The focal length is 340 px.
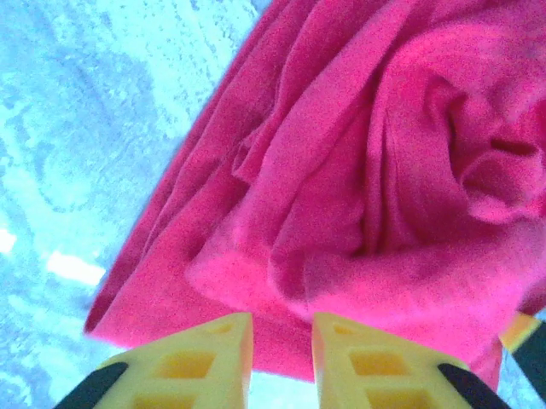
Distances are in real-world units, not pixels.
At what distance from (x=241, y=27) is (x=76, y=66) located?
65 millimetres

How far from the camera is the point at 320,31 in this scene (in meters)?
0.14

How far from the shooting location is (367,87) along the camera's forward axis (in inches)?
5.88

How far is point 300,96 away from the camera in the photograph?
0.14 m

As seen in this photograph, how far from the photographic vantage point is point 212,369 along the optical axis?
6.2 centimetres

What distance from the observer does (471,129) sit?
0.17m

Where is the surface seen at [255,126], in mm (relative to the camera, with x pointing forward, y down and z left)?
(145, -34, 9)

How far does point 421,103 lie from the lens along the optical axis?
16.1 centimetres

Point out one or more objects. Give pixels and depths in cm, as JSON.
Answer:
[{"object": "shirt", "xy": [358, 170], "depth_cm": 15.5}]

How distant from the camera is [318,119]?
0.443 feet

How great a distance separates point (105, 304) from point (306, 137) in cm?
11.3

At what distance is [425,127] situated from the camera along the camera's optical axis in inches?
6.30

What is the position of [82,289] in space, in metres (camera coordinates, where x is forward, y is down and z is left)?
(0.143, 0.036, 0.084)

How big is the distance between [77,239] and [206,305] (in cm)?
6.1

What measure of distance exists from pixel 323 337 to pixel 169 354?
0.03 metres

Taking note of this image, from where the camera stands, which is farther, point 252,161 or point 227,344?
point 252,161

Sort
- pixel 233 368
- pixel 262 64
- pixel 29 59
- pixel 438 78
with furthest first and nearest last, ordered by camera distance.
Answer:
pixel 438 78 > pixel 262 64 > pixel 29 59 > pixel 233 368

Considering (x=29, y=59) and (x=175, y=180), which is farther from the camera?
(x=175, y=180)
